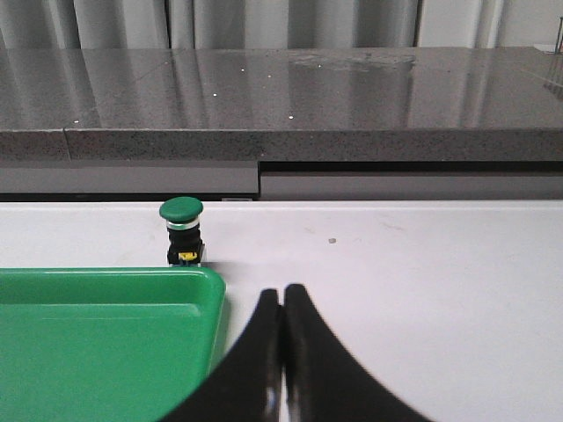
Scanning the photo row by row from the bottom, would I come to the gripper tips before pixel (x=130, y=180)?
Yes.

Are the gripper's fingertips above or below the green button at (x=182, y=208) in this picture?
In the picture, the gripper's fingertips are below the green button at (x=182, y=208).

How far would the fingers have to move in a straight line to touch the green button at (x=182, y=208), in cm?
Looks like 28.3 centimetres.

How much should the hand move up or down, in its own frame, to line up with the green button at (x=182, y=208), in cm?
The gripper should go 7.0 centimetres down.

